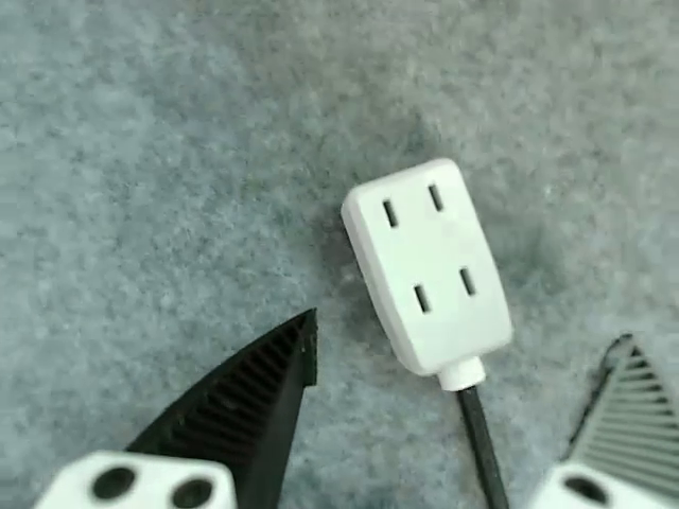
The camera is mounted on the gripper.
The range from the camera to the outlet socket at column 423, row 260 is 105 millimeters.
The range from the camera to pixel column 664, row 47 is 135 millimeters.
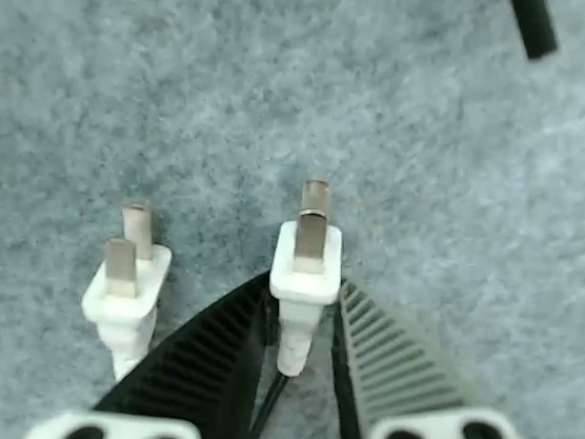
The range from the camera to pixel column 165, row 54 is 125 millimeters.
The range from the camera to pixel column 204, row 18 is 122 millimeters.
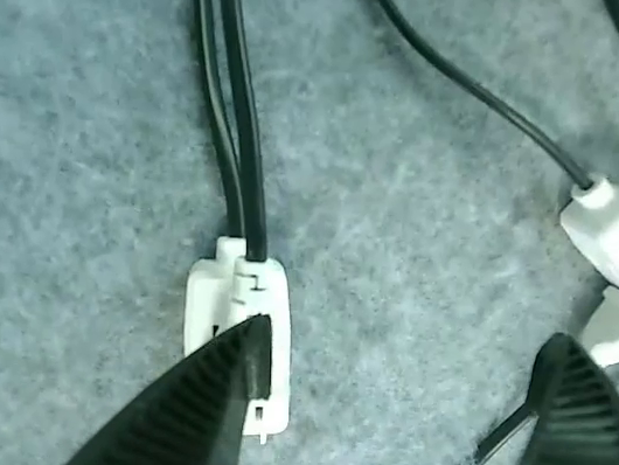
The range from the camera to pixel column 16, row 48 is 137 millimeters.
The range from the camera to pixel column 259, row 46 is 145 millimeters.
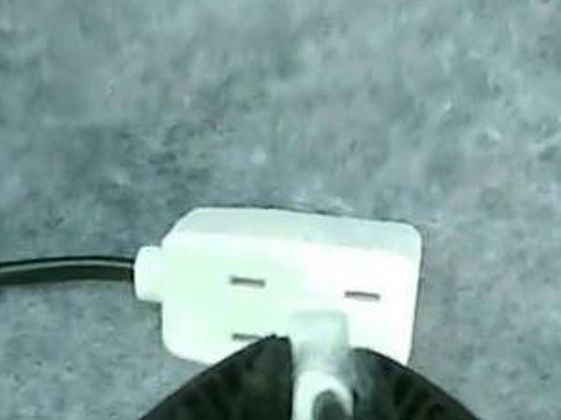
The range from the camera to the white outlet socket at column 291, row 285 is 151 millimeters.
The range from the camera to pixel column 237, row 50 is 149 millimeters.
